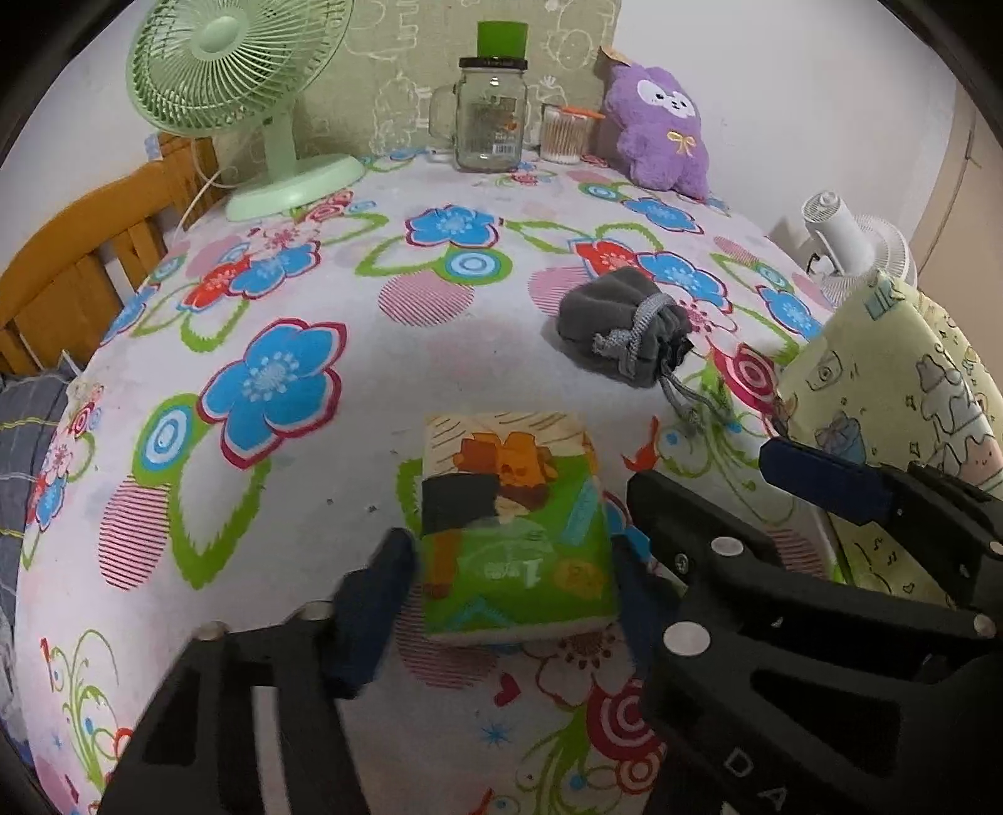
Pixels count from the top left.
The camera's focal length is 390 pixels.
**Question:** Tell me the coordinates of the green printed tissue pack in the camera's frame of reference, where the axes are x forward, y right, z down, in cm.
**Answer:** (10.7, 0.3, 2.5)

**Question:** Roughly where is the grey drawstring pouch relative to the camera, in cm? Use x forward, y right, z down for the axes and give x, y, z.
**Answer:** (15.0, 5.0, -4.5)

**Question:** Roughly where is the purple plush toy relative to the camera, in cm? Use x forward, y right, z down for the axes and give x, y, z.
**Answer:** (32.7, 19.0, -37.5)

